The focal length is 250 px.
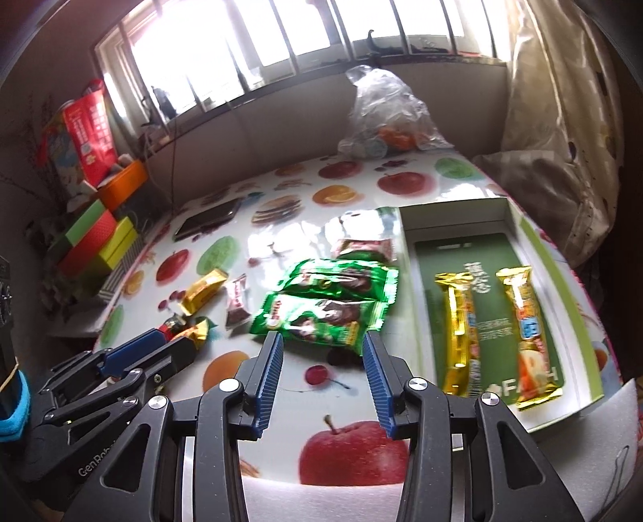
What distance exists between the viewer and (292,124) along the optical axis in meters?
0.536

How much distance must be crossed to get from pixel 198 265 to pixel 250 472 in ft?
1.057

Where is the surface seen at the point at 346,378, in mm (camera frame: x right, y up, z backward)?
(21, -86, -188)

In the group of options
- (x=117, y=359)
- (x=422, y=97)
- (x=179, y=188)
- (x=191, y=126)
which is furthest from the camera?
(x=179, y=188)

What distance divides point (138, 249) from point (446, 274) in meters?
0.694

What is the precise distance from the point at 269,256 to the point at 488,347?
281 mm

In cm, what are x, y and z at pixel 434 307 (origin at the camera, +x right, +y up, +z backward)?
(10.3, -3.1, -20.5)

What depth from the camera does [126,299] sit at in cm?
38.2

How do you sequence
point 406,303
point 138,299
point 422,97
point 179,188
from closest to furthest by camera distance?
point 406,303, point 138,299, point 422,97, point 179,188

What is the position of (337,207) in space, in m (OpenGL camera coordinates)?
(0.027, 0.100, -0.368)

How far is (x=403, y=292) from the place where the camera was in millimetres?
229

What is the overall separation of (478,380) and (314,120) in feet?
2.004

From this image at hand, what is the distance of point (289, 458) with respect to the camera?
0.152m

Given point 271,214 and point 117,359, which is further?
point 271,214

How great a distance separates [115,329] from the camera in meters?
0.329

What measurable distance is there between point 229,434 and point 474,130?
0.759 meters

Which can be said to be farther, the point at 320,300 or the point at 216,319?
the point at 216,319

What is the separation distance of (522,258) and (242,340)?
1.033 ft

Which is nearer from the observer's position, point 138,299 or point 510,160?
point 138,299

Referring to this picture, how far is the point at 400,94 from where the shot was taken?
346 mm

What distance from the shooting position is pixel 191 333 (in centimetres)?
24.4

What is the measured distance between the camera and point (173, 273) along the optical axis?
38.5cm

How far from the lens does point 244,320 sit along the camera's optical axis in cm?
25.4
